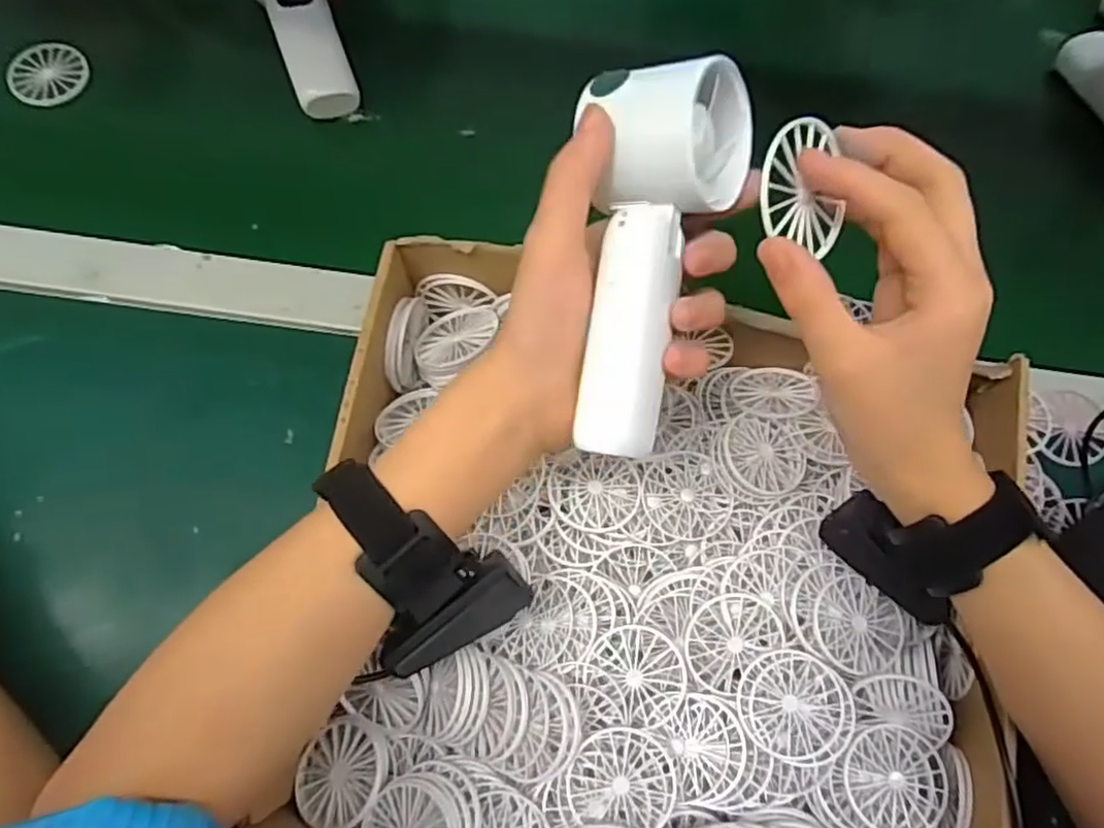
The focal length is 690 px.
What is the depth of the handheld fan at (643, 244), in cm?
27.6
